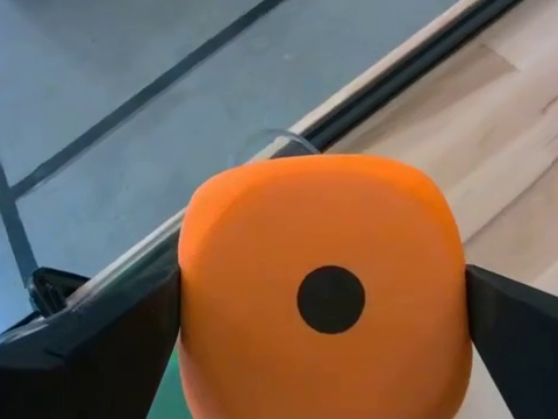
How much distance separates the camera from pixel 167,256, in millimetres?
Roughly 332 millimetres
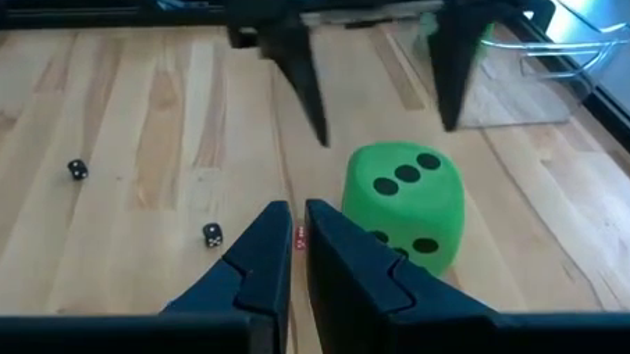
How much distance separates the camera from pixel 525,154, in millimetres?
Roughly 477 millimetres
